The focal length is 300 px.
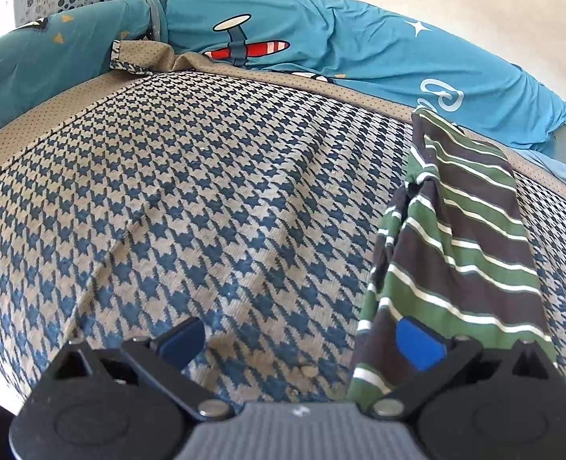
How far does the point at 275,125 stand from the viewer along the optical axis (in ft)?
1.152

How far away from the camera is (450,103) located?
0.413 metres

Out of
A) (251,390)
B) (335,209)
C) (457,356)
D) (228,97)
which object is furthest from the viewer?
(228,97)

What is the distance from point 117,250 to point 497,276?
1.034ft

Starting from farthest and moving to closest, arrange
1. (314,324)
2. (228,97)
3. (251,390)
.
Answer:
1. (228,97)
2. (314,324)
3. (251,390)

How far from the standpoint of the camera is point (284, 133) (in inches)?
13.42

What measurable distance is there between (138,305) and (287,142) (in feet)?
0.777

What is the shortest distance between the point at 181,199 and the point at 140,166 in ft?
0.228

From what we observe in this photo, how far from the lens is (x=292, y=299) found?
18.4cm

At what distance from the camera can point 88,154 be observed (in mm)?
262

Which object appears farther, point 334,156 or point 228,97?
point 228,97

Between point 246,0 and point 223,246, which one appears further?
point 246,0

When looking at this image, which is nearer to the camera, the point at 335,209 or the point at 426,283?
the point at 426,283

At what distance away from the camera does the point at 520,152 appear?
387 mm

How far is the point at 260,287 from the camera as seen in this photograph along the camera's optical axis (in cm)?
18.3

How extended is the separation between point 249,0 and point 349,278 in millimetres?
526

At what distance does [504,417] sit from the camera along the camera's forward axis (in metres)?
0.041

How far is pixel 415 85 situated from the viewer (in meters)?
0.423

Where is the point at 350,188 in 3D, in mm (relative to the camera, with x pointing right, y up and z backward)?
(65, 41, -281)

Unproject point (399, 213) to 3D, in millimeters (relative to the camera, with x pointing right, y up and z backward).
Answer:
(100, 16, -244)

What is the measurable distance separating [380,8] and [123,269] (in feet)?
1.787

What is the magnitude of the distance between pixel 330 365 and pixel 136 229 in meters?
0.165

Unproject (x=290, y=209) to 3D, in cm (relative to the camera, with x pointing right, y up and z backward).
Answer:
(0.6, 1.6, -23.8)
